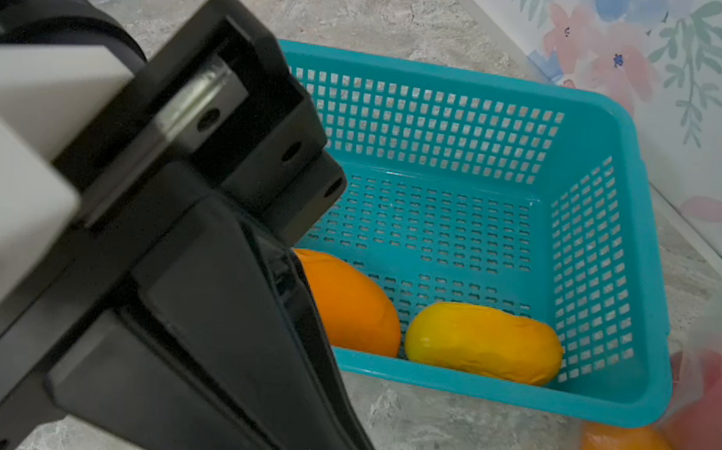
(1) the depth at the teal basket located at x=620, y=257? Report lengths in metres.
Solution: 0.416 metres.
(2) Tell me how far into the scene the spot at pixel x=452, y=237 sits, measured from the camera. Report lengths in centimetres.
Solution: It's roughly 51.0 centimetres from the lens.
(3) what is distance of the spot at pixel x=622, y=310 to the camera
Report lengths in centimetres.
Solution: Roughly 39.7 centimetres from the viewpoint.
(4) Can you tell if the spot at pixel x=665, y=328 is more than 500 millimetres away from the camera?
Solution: No.
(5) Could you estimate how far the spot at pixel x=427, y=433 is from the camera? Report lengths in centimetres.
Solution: 42.2 centimetres or so.
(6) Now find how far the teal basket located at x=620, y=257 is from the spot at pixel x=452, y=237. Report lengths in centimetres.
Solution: 14.7 centimetres or so.
